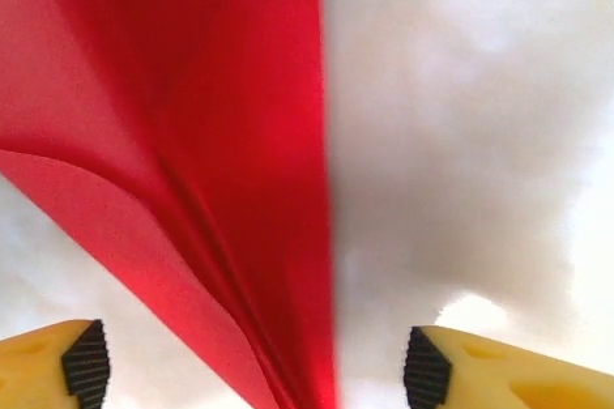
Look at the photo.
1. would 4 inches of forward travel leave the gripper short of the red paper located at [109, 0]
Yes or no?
No
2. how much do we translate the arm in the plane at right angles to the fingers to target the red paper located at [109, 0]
Left by 1.3 inches, up by 2.1 inches
